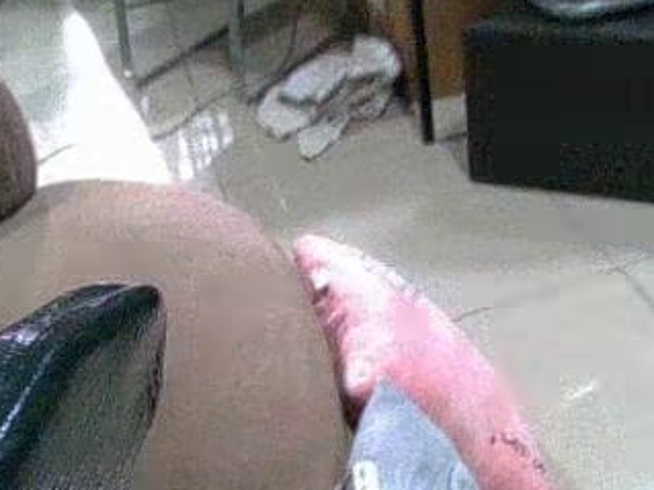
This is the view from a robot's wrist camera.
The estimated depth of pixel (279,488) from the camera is 582 mm.
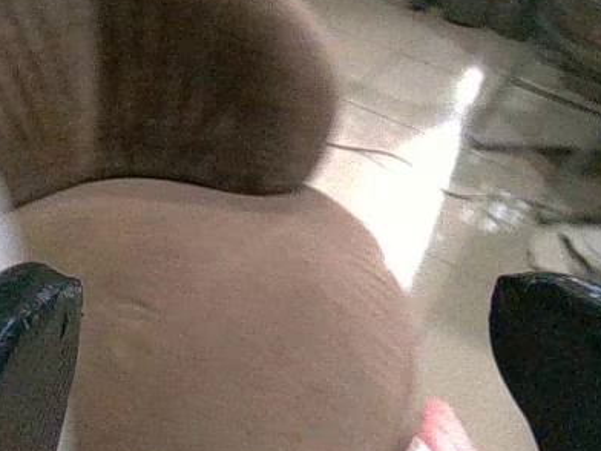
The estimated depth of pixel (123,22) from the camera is 704 mm.
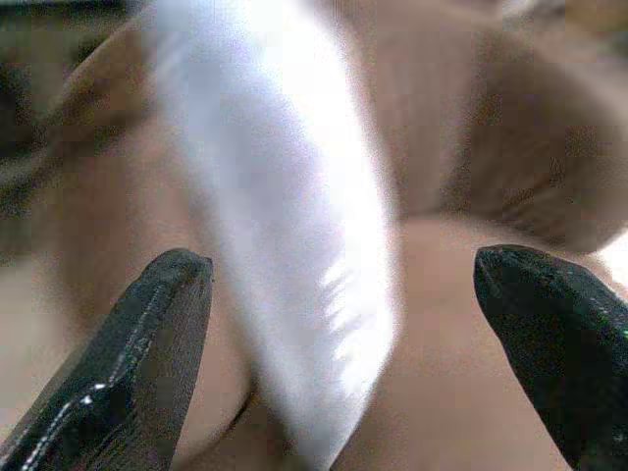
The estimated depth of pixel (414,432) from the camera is 406 mm.
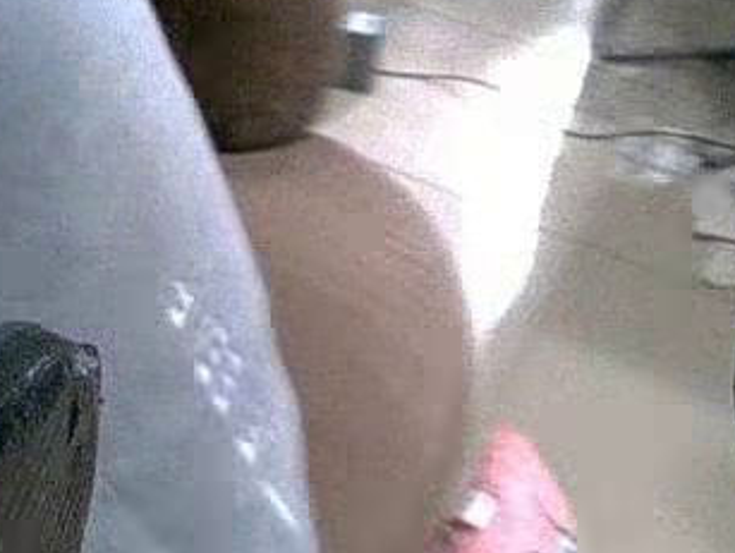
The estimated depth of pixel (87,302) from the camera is 280 mm.
